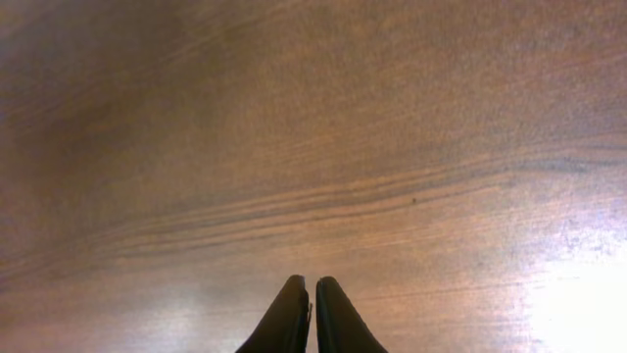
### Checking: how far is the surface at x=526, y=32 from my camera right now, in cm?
20.9cm

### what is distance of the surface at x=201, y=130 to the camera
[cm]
29.0cm

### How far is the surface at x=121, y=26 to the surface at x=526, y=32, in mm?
339mm

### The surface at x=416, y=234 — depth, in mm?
247mm

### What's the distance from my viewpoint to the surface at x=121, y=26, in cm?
30.0cm

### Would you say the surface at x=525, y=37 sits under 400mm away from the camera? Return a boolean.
True

